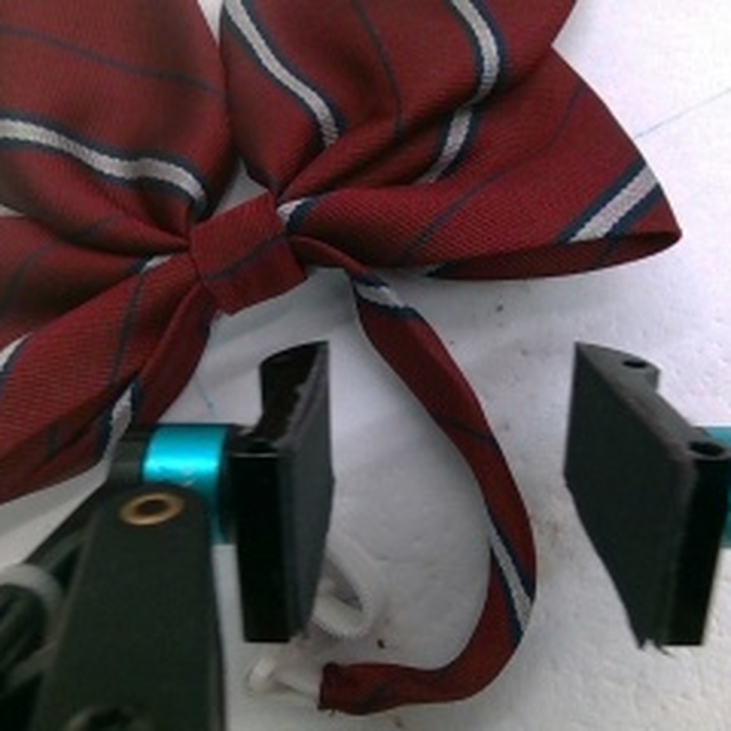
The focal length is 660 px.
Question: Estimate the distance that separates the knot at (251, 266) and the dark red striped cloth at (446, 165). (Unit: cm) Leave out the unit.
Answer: 3.9

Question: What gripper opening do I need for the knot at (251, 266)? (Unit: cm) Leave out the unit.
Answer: 1.7

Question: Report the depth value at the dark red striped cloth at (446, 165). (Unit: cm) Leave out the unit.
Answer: 11.8

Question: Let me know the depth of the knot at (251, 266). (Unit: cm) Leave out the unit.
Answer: 11.4

